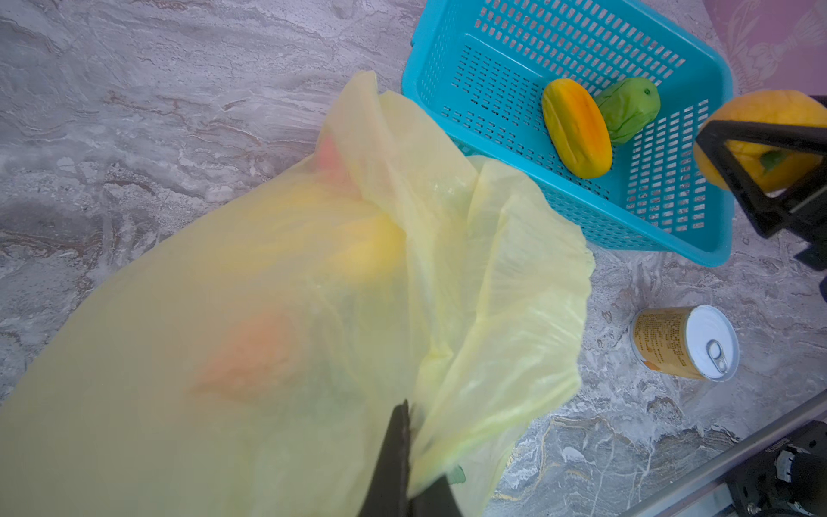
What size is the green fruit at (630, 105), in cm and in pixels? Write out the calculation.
True size ≈ 6.2 cm
Edges: (621, 81), (640, 130)
Apparent size = √((640 − 621)² + (130 − 81)²) = 53 px
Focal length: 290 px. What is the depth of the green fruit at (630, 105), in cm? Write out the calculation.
Distance from the camera = focal length × true size ÷ apparent size = 290 × 6.2 ÷ 53 = 33.9 cm
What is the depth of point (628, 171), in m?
0.402
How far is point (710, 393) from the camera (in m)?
0.377
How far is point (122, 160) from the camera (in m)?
0.268
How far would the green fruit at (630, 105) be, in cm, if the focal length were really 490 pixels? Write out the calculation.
Distance from the camera = focal length × true size ÷ apparent size = 490 × 6.2 ÷ 53 = 57.3 cm
